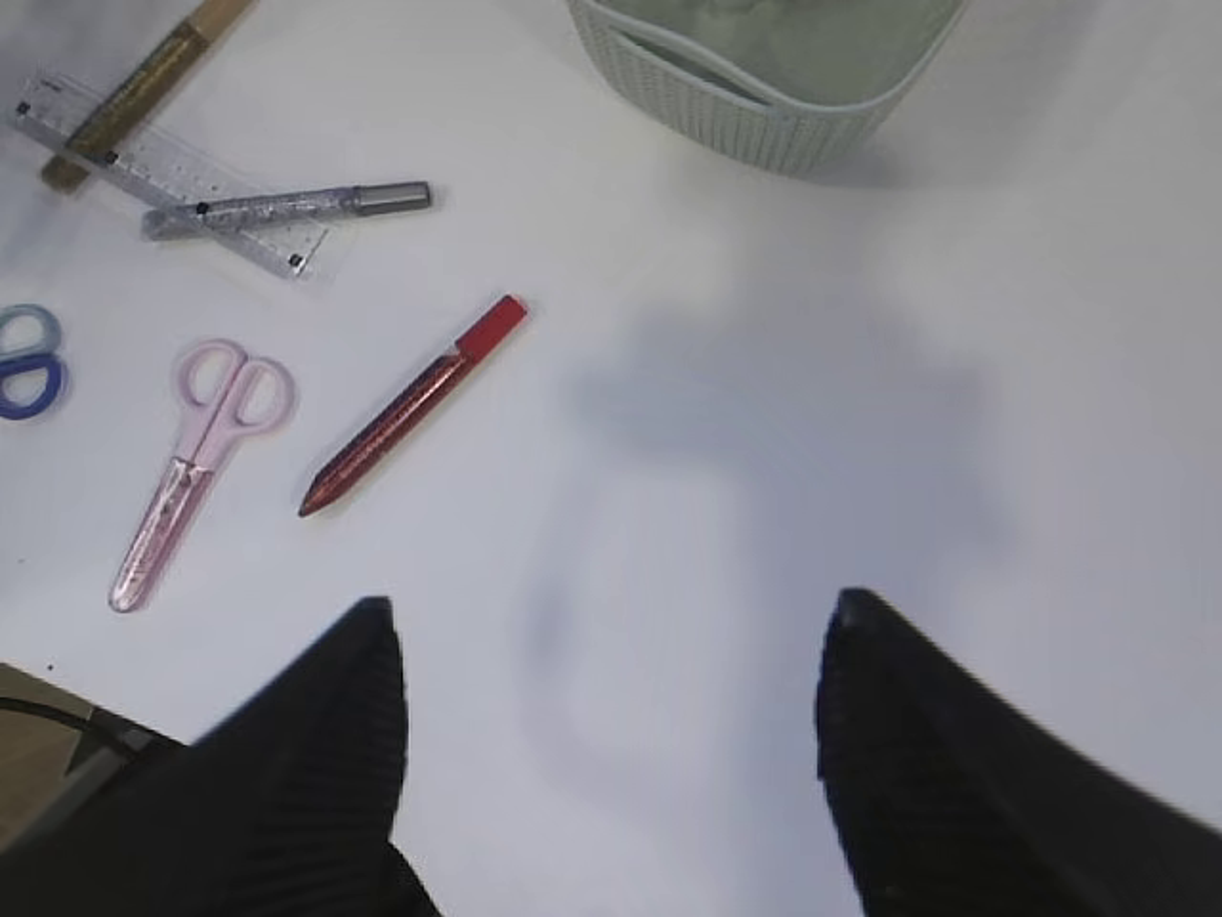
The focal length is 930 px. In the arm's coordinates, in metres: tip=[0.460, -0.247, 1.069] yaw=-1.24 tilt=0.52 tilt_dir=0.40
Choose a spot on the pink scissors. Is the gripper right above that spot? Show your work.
Pink scissors: pixel (214, 421)
Spot straight below the gripper: (622, 541)
Offset right in the picture ≈ -0.180 m
Offset up in the picture ≈ 0.054 m
Picture right, in the arm's axes = (cos(yaw), sin(yaw)) = (cos(-1.24), sin(-1.24)) = (0.325, -0.946)
Picture up, in the arm's axes = (-sin(yaw), cos(yaw)) = (0.946, 0.325)
Move = offset right × picture right + offset up × picture up = -0.180 × (0.325, -0.946) + 0.054 × (0.946, 0.325) = (-0.007, 0.188) m
Target = tip + move = (0.460, -0.247) + (-0.007, 0.188) = (0.453, -0.059) m
Length of the move = √((-0.007)² + 0.188²) = 0.188 m
Lined up (within 0.02 m)? 0.188 ≥ 0.02, so no
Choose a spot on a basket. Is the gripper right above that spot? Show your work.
Basket: pixel (701, 94)
Spot straight below the gripper: (622, 541)
Offset right in the picture ≈ 0.032 m
Offset up in the picture ≈ 0.171 m
Picture right, in the arm's axes = (cos(yaw), sin(yaw)) = (cos(-1.24), sin(-1.24)) = (0.325, -0.946)
Picture up, in the arm's axes = (-sin(yaw), cos(yaw)) = (0.946, 0.325)
Move = offset right × picture right + offset up × picture up = 0.032 × (0.325, -0.946) + 0.171 × (0.946, 0.325) = (0.172, 0.025) m
Target = tip + move = (0.460, -0.247) + (0.172, 0.025) = (0.632, -0.222) m
Length of the move = √(0.172² + 0.025²) = 0.174 m
Lined up (within 0.02 m)? 0.174 ≥ 0.02, so no
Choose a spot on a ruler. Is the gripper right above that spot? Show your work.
Ruler: pixel (155, 167)
Spot straight below the gripper: (622, 541)
Offset right in the picture ≈ -0.215 m
Offset up in the picture ≈ 0.174 m
Picture right, in the arm's axes = (cos(yaw), sin(yaw)) = (cos(-1.24), sin(-1.24)) = (0.325, -0.946)
Picture up, in the arm's axes = (-sin(yaw), cos(yaw)) = (0.946, 0.325)
Move = offset right × picture right + offset up × picture up = -0.215 × (0.325, -0.946) + 0.174 × (0.946, 0.325) = (0.095, 0.260) m
Target = tip + move = (0.460, -0.247) + (0.095, 0.260) = (0.555, 0.013) m
Length of the move = √(0.095² + 0.260²) = 0.277 m
Lined up (within 0.02 m)? 0.277 ≥ 0.02, so no
